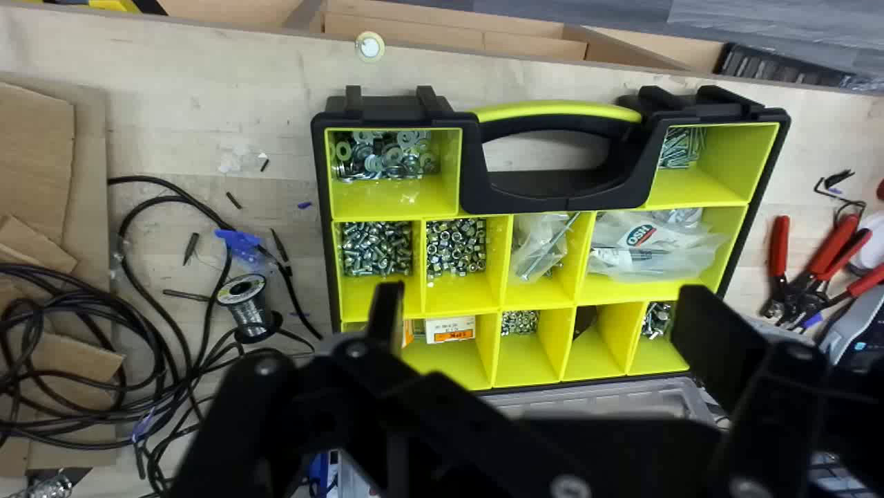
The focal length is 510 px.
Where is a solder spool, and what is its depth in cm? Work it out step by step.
Position in the image: (249, 307)
Endpoints: (236, 276), (263, 339)
Size in pixels = sqrt((263 - 236)**2 + (339 - 276)**2) = 69 px
True size ~ 7.5 cm
Distance from the camera = focal length * true size / size in pixels = 510 * 7.5 / 69 = 55.4 cm
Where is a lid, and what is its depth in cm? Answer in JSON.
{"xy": [615, 400], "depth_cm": 60.1}
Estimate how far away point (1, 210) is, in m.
0.462
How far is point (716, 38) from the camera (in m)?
1.504
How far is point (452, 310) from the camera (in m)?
0.517
